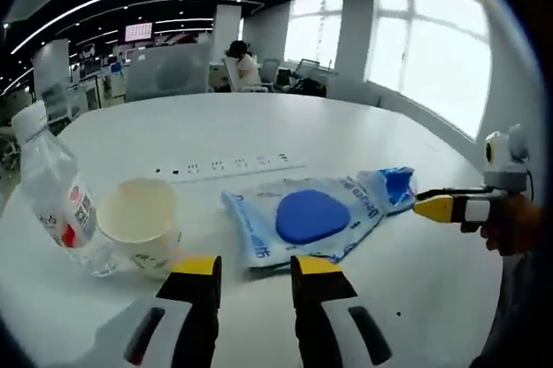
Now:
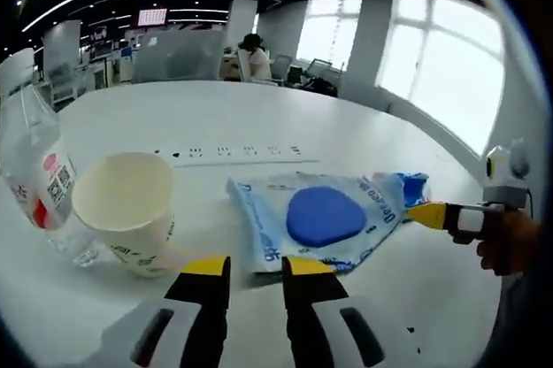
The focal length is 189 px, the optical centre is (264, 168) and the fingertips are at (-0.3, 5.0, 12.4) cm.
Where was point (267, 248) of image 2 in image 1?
[258, 247]
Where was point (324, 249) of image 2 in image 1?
[309, 246]
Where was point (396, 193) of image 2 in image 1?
[379, 189]
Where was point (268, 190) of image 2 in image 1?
[258, 198]
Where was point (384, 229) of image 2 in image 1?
[368, 224]
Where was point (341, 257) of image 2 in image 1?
[326, 252]
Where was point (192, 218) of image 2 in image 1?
[194, 227]
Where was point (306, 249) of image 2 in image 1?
[293, 246]
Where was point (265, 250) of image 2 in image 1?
[256, 249]
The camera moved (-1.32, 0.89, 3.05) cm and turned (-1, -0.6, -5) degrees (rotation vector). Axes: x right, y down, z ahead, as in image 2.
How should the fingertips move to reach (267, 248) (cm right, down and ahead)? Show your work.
Same point in image 1: (258, 247)
Lens distortion: small
With the camera's turn undone = (258, 247) rotated by (1, 0.6, 5) degrees = (253, 242)
Parallax in x = 253 - 267 = -14 px
Pixels from centre = 253 - 264 = -11 px
Depth = (focal length × move right - pixels from centre × move ahead) / parallax = (189 × (-1.32) - (-11) × 3.05) / (-14) = (-249.48 - (-33.55)) / (-14) = -215.93 / (-14) = 15.4 cm
Right of the camera ≈ 0.3 cm
Down from the camera ≈ 6.9 cm
Offset = (right, down, depth) - fingertips = (0.3, 6.9, 15.4) - (-0.3, 5.0, 12.4) = (0.6, 1.9, 3.0) cm
Between the fingers? no
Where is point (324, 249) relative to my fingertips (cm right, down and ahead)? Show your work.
Same point in image 1: (309, 246)
Lens distortion: too large to triangulate
Estimated depth ≈ 17.2 cm
Right of the camera ≈ 6.1 cm
Down from the camera ≈ 8.3 cm
Offset = (right, down, depth) - fingertips = (6.1, 8.3, 17.2) - (-0.3, 5.0, 12.4) = (6.4, 3.3, 4.8) cm
Between the fingers? no
